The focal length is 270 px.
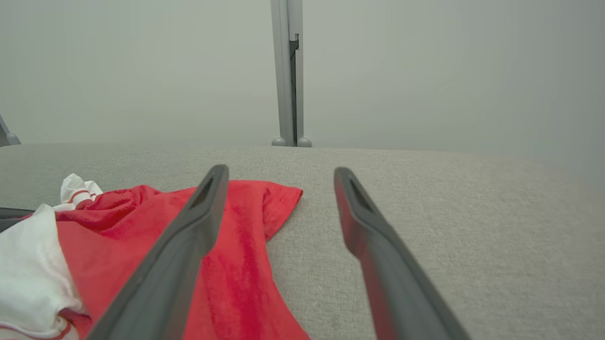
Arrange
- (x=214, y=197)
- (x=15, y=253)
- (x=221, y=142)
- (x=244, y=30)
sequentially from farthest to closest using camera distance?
(x=221, y=142)
(x=244, y=30)
(x=15, y=253)
(x=214, y=197)

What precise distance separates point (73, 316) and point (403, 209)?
28.2 centimetres

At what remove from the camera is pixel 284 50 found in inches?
23.56

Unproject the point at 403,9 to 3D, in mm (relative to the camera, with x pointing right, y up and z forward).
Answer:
(201, 320, 529)

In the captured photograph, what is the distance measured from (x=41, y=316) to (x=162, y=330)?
164mm

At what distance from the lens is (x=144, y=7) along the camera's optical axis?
1.884 feet

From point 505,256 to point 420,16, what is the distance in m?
0.487

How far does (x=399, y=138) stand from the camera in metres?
0.674

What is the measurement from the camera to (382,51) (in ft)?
1.889

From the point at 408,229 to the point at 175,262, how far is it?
0.773 ft

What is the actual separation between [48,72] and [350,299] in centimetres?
97.6

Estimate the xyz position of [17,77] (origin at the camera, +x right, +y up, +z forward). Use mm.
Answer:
(-855, 276, 705)

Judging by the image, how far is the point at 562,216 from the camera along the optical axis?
0.276 metres

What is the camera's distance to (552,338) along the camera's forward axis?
17.6 cm

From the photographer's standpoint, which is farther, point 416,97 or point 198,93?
point 198,93

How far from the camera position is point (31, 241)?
17.5cm

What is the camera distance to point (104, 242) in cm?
21.1

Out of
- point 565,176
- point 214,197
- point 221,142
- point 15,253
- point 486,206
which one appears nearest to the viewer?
point 214,197

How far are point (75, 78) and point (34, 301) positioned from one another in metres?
0.795

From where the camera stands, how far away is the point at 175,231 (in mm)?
73

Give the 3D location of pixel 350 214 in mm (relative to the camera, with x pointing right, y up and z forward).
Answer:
(15, -14, 86)

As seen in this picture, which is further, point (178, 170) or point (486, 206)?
point (178, 170)

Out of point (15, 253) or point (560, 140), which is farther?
point (560, 140)
